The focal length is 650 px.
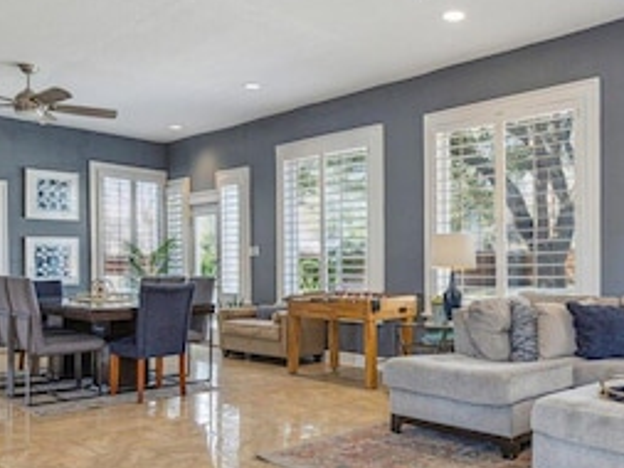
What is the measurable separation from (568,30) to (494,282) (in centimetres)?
214

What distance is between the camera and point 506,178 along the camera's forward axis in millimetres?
5454

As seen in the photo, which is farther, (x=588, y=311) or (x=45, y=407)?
(x=45, y=407)

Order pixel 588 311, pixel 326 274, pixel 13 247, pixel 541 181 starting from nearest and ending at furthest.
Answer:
pixel 588 311 < pixel 541 181 < pixel 326 274 < pixel 13 247

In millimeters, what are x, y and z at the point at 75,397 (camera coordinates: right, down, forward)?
(-1773, 1301, 5476)

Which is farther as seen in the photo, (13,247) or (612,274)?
(13,247)

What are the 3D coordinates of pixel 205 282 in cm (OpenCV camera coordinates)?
(-93, 48, 648)

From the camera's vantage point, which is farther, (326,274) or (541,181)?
(326,274)

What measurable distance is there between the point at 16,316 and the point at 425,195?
3.52 meters

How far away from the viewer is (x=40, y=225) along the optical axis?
9.19 meters

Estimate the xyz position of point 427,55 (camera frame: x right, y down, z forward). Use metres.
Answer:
(1.08, -1.59, 5.85)

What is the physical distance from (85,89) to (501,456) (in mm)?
5985

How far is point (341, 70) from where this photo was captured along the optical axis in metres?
6.42

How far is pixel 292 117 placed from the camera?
807 centimetres

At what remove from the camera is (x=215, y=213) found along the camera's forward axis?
9317 millimetres

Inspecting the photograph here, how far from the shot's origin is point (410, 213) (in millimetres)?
6403

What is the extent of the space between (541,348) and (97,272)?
7062 millimetres

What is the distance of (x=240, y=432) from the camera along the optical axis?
14.0ft

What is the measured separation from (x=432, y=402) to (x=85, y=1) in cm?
367

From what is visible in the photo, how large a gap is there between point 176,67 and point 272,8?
1889 millimetres

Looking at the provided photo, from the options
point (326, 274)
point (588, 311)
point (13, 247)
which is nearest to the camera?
point (588, 311)

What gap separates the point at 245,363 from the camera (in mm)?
7388

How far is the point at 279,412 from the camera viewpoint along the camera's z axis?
4.78 meters
